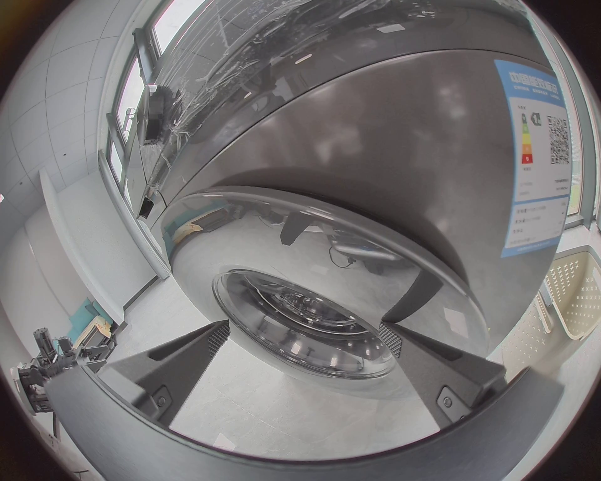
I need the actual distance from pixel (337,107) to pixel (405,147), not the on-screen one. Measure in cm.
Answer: 3.8 cm
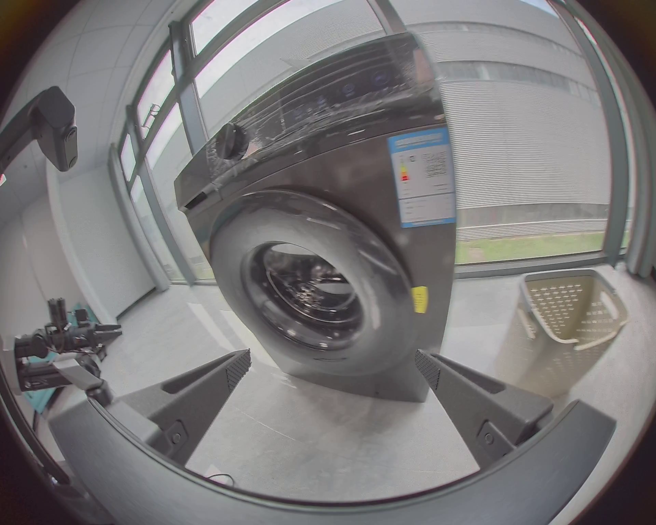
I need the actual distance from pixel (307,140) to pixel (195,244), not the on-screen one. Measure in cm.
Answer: 226.0 cm
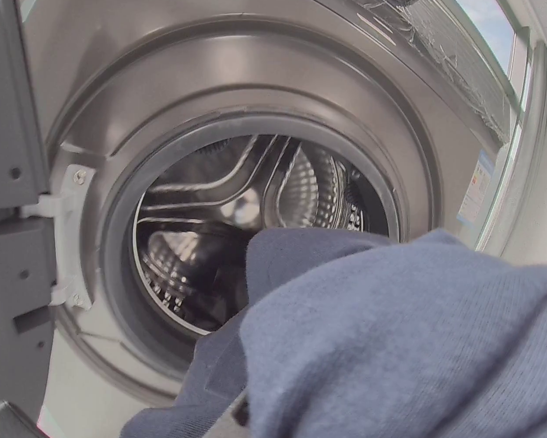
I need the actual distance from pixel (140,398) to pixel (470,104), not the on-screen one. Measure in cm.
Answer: 55.6 cm
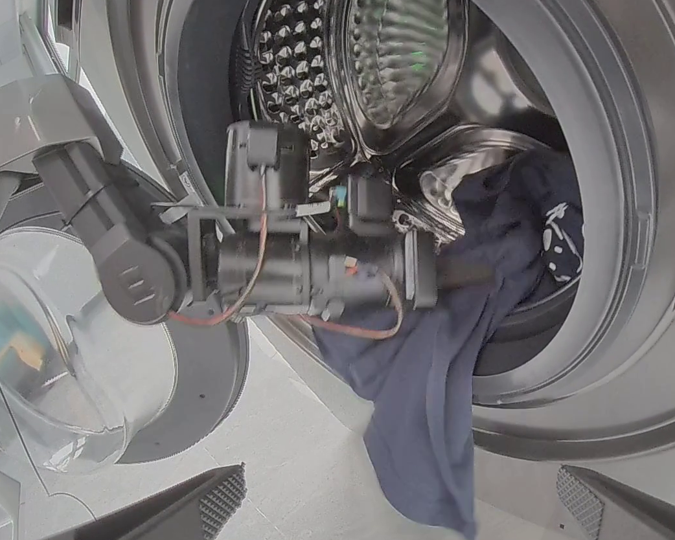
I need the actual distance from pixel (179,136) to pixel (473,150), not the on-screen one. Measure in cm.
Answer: 33.1 cm
